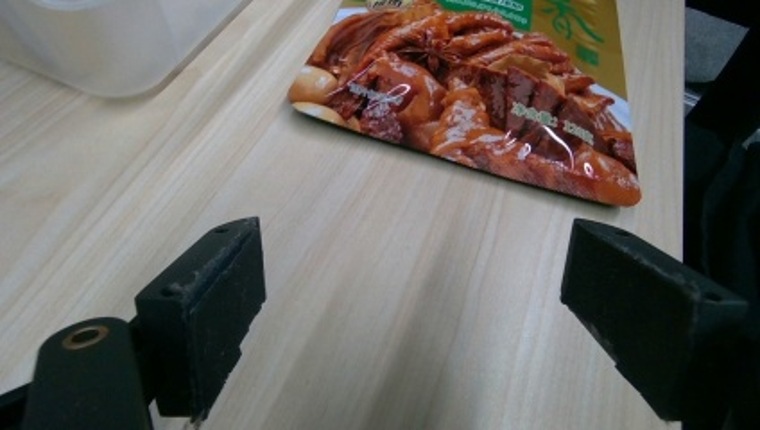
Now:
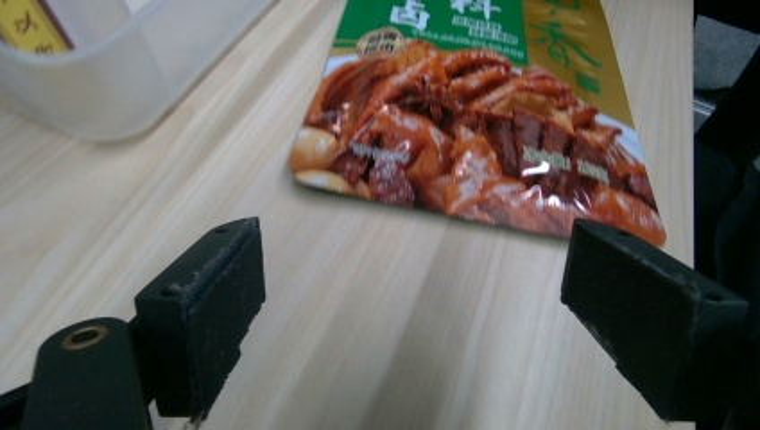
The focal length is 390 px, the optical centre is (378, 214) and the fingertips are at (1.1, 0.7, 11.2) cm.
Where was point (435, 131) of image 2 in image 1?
[429, 80]
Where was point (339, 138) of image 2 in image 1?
[338, 78]
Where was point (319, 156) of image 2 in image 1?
[318, 92]
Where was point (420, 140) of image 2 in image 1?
[414, 86]
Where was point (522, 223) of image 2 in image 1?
[502, 169]
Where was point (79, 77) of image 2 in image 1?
[89, 27]
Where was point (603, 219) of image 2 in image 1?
[582, 175]
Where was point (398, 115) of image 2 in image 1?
[397, 62]
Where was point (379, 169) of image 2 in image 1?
[372, 108]
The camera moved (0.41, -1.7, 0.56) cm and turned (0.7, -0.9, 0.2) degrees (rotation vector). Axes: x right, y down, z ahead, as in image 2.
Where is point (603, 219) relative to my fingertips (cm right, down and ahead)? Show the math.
Same point in image 1: (582, 175)
Lens distortion: small
Corrected for the turn = (582, 175) rotated by (-0.7, 0.9, -0.2) degrees = (589, 179)
Parallax in y = 179 − 219 = -40 px
Pixels from centre = 179 − 214 = -35 px
Depth = (focal length × move down − pixels from centre × move ahead) / parallax = (390 × (-1.7) − (-35) × 0.56) / (-40) = (-663 − (-19.6)) / (-40) = -643.4 / (-40) = 16.1 cm
Right of the camera = (x − centre x) × depth / focal length = (603 − 378) × 16.1 / 390 = 9.3 cm
Down from the camera = (y − centre y) × depth / focal length = (219 − 214) × 16.1 / 390 = 0.2 cm
From the fingertips = (right, down, depth) − fingertips = (9.3, 0.2, 16.1) − (1.1, 0.7, 11.2) = (8.2, -0.5, 4.9) cm
Would closing now pinch that exact spot? no
